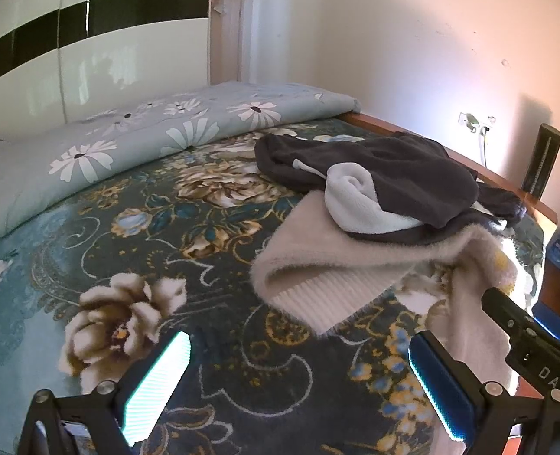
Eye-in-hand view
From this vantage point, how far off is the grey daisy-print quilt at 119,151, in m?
0.496m, roughly.
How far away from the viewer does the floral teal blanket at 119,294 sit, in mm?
It's about 251mm away.
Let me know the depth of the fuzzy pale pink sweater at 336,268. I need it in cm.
Roughly 26.4cm.
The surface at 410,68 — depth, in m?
About 1.526m.
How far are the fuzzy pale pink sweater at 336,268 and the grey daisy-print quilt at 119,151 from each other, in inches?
About 20.5in.
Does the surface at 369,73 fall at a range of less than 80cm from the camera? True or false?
False.
